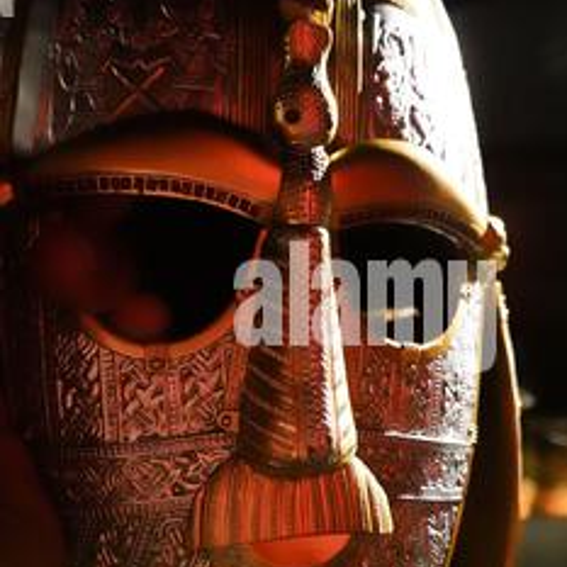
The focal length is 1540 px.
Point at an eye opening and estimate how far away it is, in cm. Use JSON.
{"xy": [139, 264], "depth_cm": 51.6}
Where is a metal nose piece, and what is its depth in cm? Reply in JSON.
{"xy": [295, 400], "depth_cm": 48.6}
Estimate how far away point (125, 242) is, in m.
0.511
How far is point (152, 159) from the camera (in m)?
0.487
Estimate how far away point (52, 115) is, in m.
0.503
